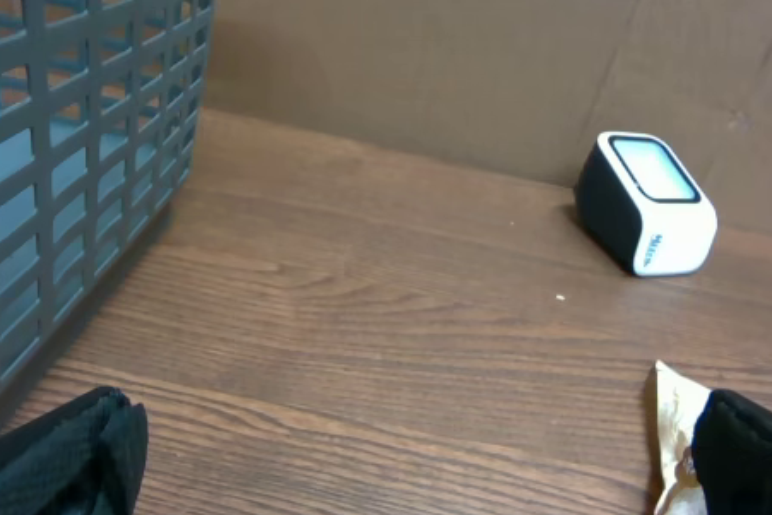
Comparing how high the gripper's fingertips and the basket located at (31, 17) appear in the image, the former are lower.
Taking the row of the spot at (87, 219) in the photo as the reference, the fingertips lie below it.
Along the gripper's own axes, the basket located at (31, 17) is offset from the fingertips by 118 mm left, 54 mm up and 117 mm forward.
